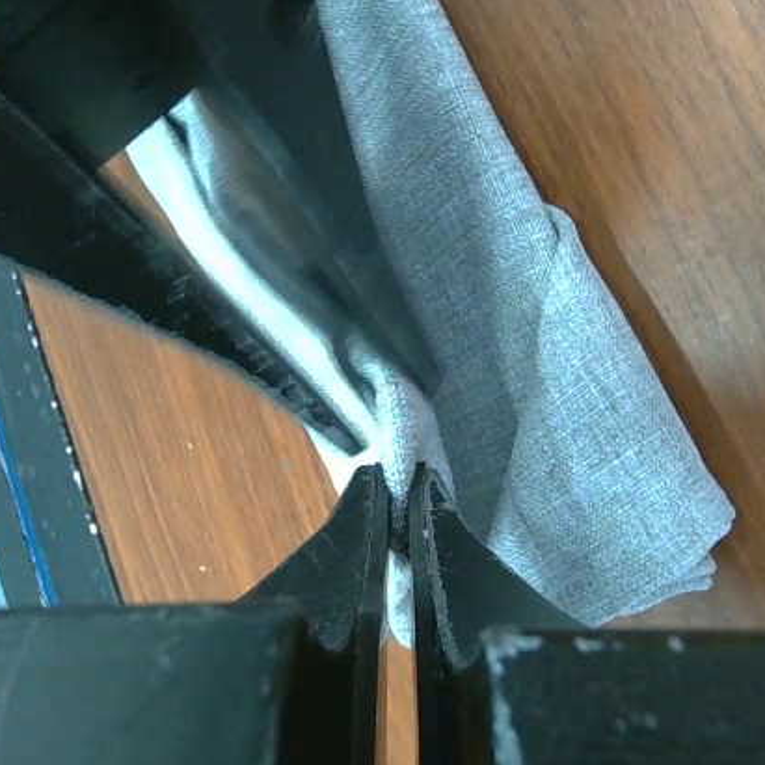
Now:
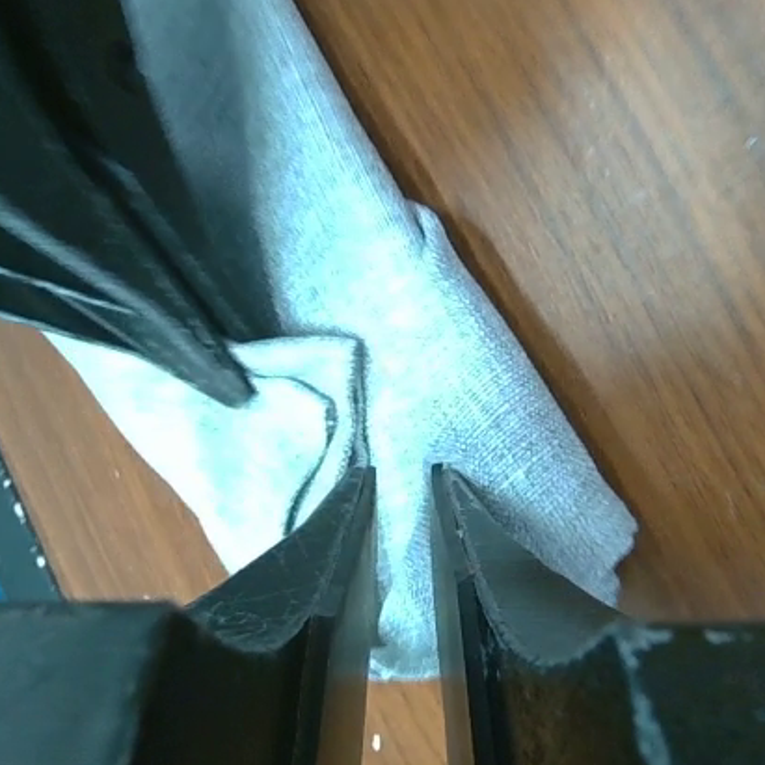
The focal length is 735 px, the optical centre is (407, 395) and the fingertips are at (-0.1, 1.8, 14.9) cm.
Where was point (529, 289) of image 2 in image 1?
[647, 288]
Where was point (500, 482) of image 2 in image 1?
[611, 460]
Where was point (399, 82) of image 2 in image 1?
[535, 95]
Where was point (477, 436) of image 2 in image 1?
[592, 416]
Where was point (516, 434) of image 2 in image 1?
[630, 417]
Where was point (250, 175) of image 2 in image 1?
[385, 167]
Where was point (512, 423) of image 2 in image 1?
[627, 407]
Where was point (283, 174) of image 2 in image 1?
[423, 169]
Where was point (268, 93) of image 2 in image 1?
[420, 94]
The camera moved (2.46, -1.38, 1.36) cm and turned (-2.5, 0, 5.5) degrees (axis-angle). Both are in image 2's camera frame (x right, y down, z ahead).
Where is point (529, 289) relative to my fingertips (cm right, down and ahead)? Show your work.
In image 1: (647, 288)
Lens distortion: small
Without the rotation = (647, 288) rotated by (2.5, 0, -5.5) degrees = (636, 232)
Disparity in x = 636 − 529 = 107 px
Pixels from centre = 636 − 407 = 229 px
Depth = (focal length × move right − pixels from centre × move ahead) ÷ disparity = (735 × 2.46 − 229 × 1.36) ÷ 107 = (1808.1 − 311.44) ÷ 107 = 1496.66 ÷ 107 = 14.0 cm
Right of the camera = (x − centre x) × depth ÷ focal length = (529 − 407) × 14.0 ÷ 735 = 2.3 cm
Down from the camera = (y − centre y) × depth ÷ focal length = (289 − 395) × 14.0 ÷ 735 = -2.0 cm
Offset = (right, down, depth) − fingertips = (2.3, -2.0, 14.0) − (-0.1, 1.8, 14.9) = (2.4, -3.8, -0.9) cm
If I closed now, would that point be between the fingertips? no
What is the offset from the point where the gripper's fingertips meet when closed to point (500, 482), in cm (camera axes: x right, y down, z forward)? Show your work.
In image 1: (611, 460)
Lens distortion: small
Without the rotation = (611, 460) rotated by (2.5, 0, -5.5) degrees = (614, 408)
Disparity in x = 614 − 500 = 114 px
Pixels from centre = 614 − 407 = 207 px
Depth = (focal length × move right − pixels from centre × move ahead) ÷ disparity = (735 × 2.46 − 207 × 1.36) ÷ 114 = (1808.1 − 281.52) ÷ 114 = 1526.58 ÷ 114 = 13.4 cm
Right of the camera = (x − centre x) × depth ÷ focal length = (500 − 407) × 13.4 ÷ 735 = 1.7 cm
Down from the camera = (y − centre y) × depth ÷ focal length = (482 − 395) × 13.4 ÷ 735 = 1.6 cm
Offset = (right, down, depth) − fingertips = (1.7, 1.6, 13.4) − (-0.1, 1.8, 14.9) = (1.8, -0.2, -1.5) cm
If I closed now, would that point be between the fingertips? maybe
